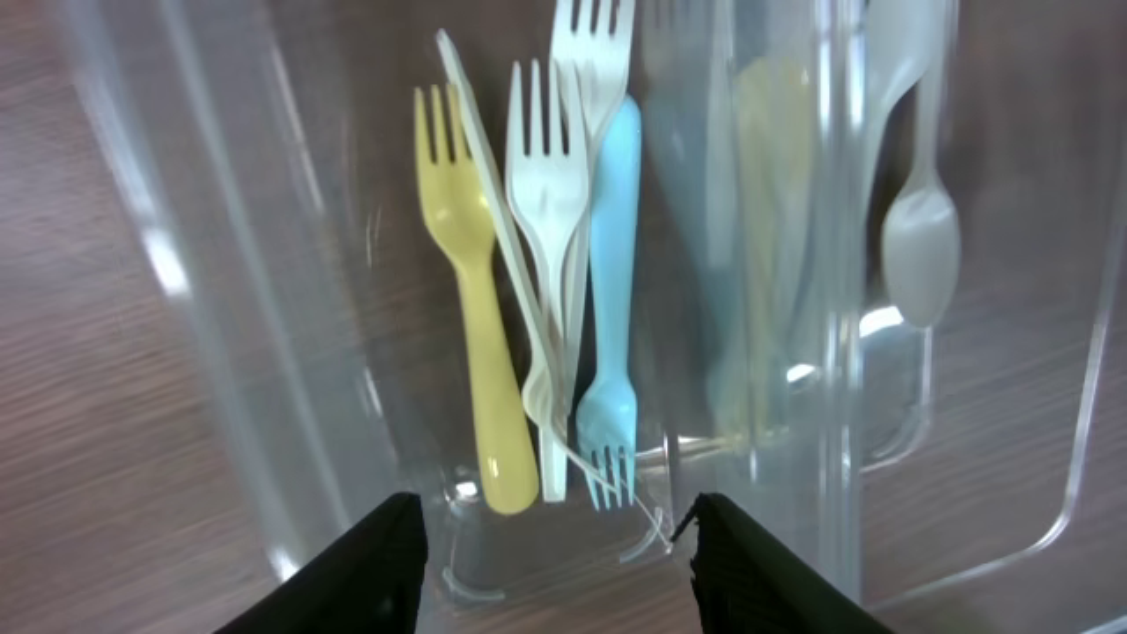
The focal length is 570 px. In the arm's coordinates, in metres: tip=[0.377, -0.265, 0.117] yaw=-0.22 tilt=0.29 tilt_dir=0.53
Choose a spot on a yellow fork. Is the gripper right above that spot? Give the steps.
Yellow fork: at (451, 199)
Spot straight below the gripper: (493, 328)
Error right in the picture ≈ -0.013 m
Error up in the picture ≈ 0.045 m
Picture right, in the arm's axes = (cos(yaw), sin(yaw)) = (cos(-0.22), sin(-0.22)) = (0.976, -0.218)
Picture up, in the arm's axes = (-sin(yaw), cos(yaw)) = (0.218, 0.976)
Move = error right × picture right + error up × picture up = -0.013 × (0.976, -0.218) + 0.045 × (0.218, 0.976) = (-0.003, 0.047) m
Goal = tip + move = (0.377, -0.265) + (-0.003, 0.047) = (0.374, -0.218) m
Length of the move = √((-0.003)² + 0.047²) = 0.047 m
Lined up (within 0.02 m)? 0.047 ≥ 0.02, so no
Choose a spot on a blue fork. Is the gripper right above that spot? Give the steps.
Blue fork: at (608, 405)
Spot straight below the gripper: (493, 328)
Error right in the picture ≈ 0.046 m
Error up in the picture ≈ -0.036 m
Picture right, in the arm's axes = (cos(yaw), sin(yaw)) = (cos(-0.22), sin(-0.22)) = (0.976, -0.218)
Picture up, in the arm's axes = (-sin(yaw), cos(yaw)) = (0.218, 0.976)
Move = error right × picture right + error up × picture up = 0.046 × (0.976, -0.218) + (-0.036) × (0.218, 0.976) = (0.037, -0.045) m
Goal = tip + move = (0.377, -0.265) + (0.037, -0.045) = (0.414, -0.310) m
Length of the move = √(0.037² + (-0.045)²) = 0.058 m
Lined up (within 0.02 m)? 0.058 ≥ 0.02, so no
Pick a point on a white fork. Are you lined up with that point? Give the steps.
White fork: at (546, 173)
Spot straight below the gripper: (493, 328)
Error right in the picture ≈ 0.020 m
Error up in the picture ≈ 0.055 m
Picture right, in the arm's axes = (cos(yaw), sin(yaw)) = (cos(-0.22), sin(-0.22)) = (0.976, -0.218)
Picture up, in the arm's axes = (-sin(yaw), cos(yaw)) = (0.218, 0.976)
Move = error right × picture right + error up × picture up = 0.020 × (0.976, -0.218) + 0.055 × (0.218, 0.976) = (0.032, 0.049) m
Goal = tip + move = (0.377, -0.265) + (0.032, 0.049) = (0.409, -0.216) m
Length of the move = √(0.032² + 0.049²) = 0.059 m
Lined up (within 0.02 m)? 0.059 ≥ 0.02, so no
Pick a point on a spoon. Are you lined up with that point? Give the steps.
Spoon: at (921, 247)
Spot straight below the gripper: (493, 328)
Error right in the picture ≈ 0.178 m
Error up in the picture ≈ 0.027 m
Picture right, in the arm's axes = (cos(yaw), sin(yaw)) = (cos(-0.22), sin(-0.22)) = (0.976, -0.218)
Picture up, in the arm's axes = (-sin(yaw), cos(yaw)) = (0.218, 0.976)
Move = error right × picture right + error up × picture up = 0.178 × (0.976, -0.218) + 0.027 × (0.218, 0.976) = (0.180, -0.012) m
Goal = tip + move = (0.377, -0.265) + (0.180, -0.012) = (0.557, -0.277) m
Length of the move = √(0.180² + (-0.012)²) = 0.180 m
Lined up (within 0.02 m)? 0.180 ≥ 0.02, so no
